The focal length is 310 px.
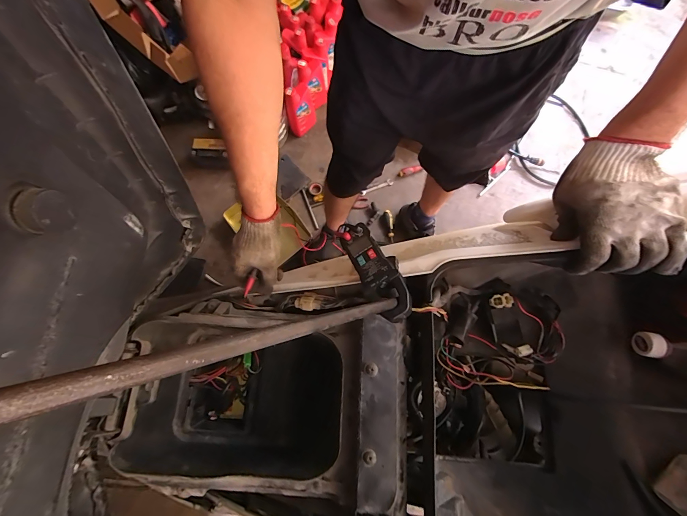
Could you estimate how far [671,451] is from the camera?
404mm

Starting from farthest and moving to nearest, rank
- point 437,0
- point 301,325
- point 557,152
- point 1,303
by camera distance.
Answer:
point 557,152, point 437,0, point 301,325, point 1,303

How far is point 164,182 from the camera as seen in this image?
259 millimetres

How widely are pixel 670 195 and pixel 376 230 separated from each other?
3.118ft

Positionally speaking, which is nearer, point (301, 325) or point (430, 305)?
point (301, 325)

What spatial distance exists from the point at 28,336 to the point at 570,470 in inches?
24.67

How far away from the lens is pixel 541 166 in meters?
1.335

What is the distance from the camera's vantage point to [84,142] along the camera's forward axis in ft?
0.618

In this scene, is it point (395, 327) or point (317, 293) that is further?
point (317, 293)

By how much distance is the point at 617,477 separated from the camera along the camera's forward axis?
420 mm

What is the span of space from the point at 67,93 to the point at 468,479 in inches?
24.71

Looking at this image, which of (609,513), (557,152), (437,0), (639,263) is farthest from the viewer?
(557,152)

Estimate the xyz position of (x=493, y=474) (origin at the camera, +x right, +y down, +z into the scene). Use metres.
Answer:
(0.230, 0.331, 0.469)

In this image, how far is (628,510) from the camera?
1.339ft

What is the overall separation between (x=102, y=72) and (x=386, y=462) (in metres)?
0.460

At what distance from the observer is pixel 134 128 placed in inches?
8.17

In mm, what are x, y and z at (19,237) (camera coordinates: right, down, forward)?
(-156, -10, 148)

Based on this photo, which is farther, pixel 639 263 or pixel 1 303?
pixel 639 263

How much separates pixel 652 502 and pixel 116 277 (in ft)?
2.204

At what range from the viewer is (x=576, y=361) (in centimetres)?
46.5

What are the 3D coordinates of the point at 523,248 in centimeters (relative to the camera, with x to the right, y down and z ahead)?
(22.8, -1.2, 38.7)

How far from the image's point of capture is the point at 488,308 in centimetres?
49.6

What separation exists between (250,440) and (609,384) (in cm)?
57.2
